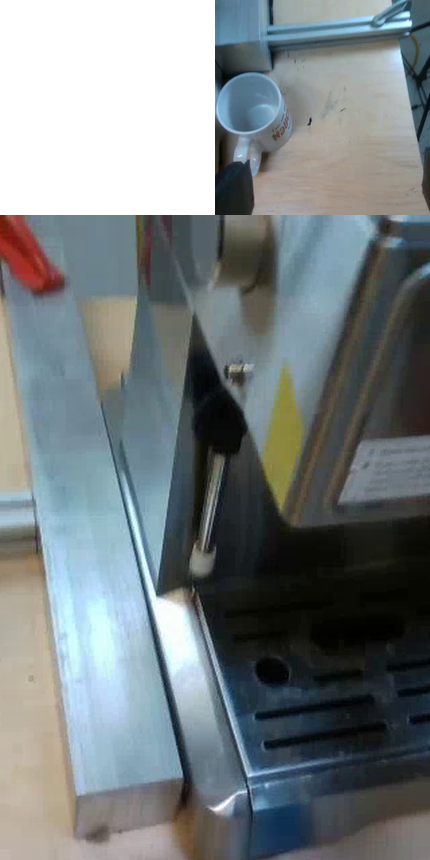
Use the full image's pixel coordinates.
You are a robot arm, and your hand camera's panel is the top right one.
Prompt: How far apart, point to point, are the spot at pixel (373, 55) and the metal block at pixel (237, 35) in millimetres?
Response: ~220 mm

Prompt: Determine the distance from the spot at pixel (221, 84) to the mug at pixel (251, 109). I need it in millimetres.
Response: Estimated: 65 mm.

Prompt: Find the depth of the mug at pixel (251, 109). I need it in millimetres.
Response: 422 mm from the camera.

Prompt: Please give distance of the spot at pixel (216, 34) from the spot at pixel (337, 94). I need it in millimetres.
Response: Roughly 199 mm.

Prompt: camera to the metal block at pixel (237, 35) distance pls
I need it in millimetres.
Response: 401 mm from the camera.

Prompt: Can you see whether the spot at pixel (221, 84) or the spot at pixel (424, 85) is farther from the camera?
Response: The spot at pixel (424, 85) is the more distant one.

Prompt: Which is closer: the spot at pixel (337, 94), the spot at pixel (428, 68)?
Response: The spot at pixel (337, 94), I think.

